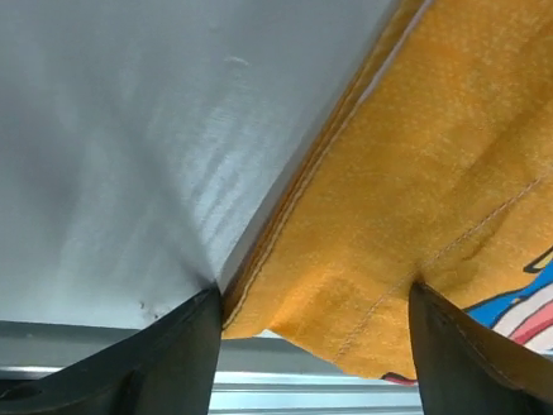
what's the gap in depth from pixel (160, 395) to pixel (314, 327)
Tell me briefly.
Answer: Close to 7.1cm.
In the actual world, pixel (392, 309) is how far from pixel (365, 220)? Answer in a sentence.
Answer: That's roughly 4.1cm.
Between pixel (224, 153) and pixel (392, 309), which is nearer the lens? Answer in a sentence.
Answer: I'd say pixel (224, 153).
